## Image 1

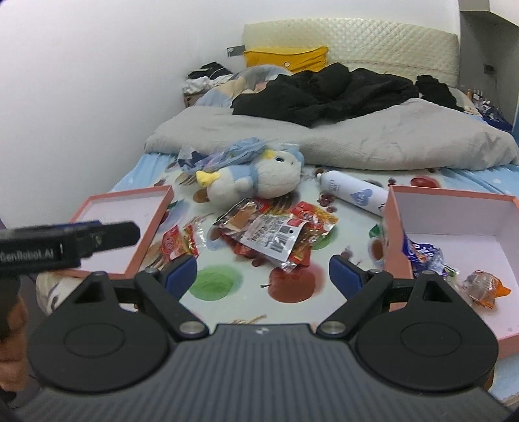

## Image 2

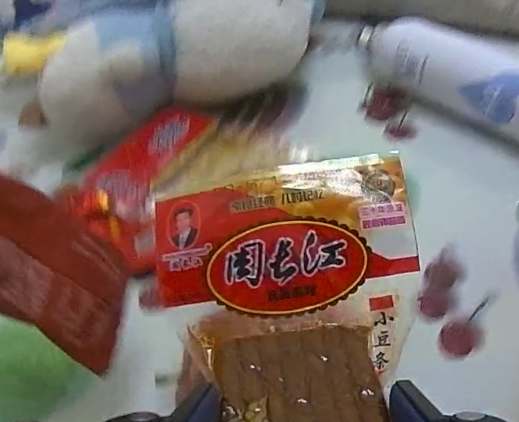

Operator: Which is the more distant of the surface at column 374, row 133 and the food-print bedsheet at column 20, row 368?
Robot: The surface at column 374, row 133.
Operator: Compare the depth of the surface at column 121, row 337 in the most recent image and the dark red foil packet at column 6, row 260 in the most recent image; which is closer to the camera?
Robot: The dark red foil packet at column 6, row 260 in the most recent image.
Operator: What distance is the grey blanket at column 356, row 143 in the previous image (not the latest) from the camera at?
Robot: ~0.625 m.
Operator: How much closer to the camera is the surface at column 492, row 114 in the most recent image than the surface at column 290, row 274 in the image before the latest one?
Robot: 0.065 m.
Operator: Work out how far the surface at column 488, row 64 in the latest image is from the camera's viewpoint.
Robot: ~0.341 m.
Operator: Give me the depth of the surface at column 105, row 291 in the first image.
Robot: ~0.066 m.
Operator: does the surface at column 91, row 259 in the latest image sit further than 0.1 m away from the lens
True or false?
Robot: True.
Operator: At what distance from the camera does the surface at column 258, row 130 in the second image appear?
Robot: ~0.404 m.
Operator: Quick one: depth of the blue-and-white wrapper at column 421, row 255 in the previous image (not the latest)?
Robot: ~0.290 m.
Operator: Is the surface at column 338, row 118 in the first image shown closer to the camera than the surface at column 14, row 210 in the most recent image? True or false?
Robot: False.
